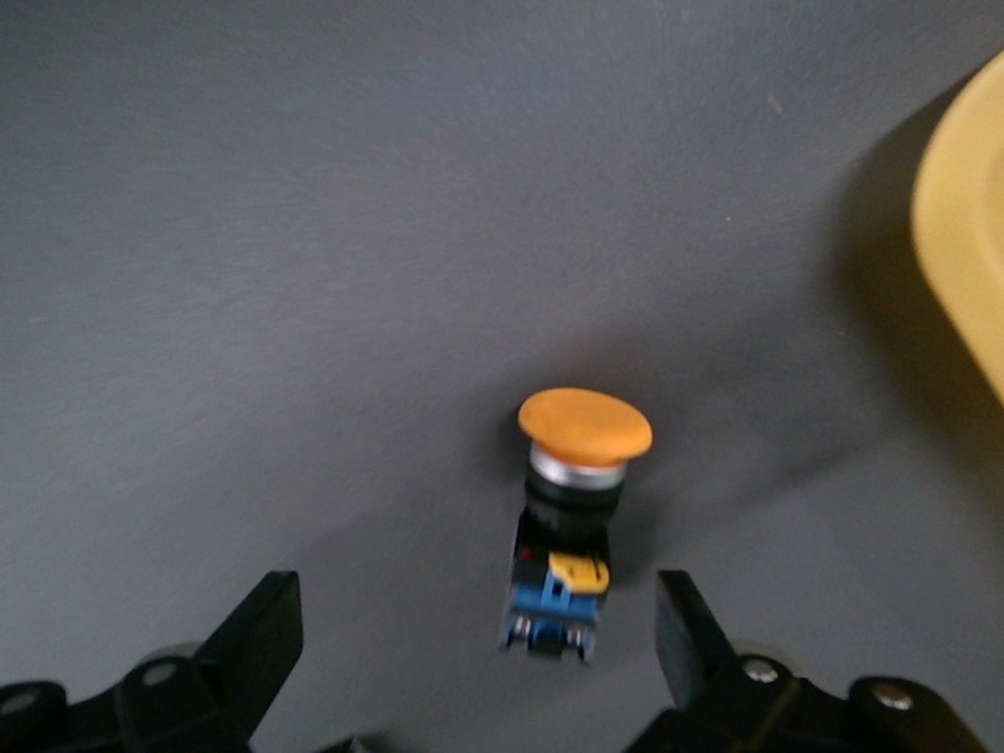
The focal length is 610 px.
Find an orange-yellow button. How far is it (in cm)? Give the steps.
Location: (584, 427)
Edge pixels: (520, 415), (651, 441)
Size in pixels = √((651 − 520)² + (441 − 415)²) = 134 px
Real size ≈ 3.8 cm
Distance = focal length × real size ÷ size in pixels = 610 × 3.8 ÷ 134 = 17.3 cm
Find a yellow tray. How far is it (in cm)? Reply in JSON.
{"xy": [960, 181], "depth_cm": 13.5}
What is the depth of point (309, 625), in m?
0.229
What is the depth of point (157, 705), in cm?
9.6
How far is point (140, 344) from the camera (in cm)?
19.9
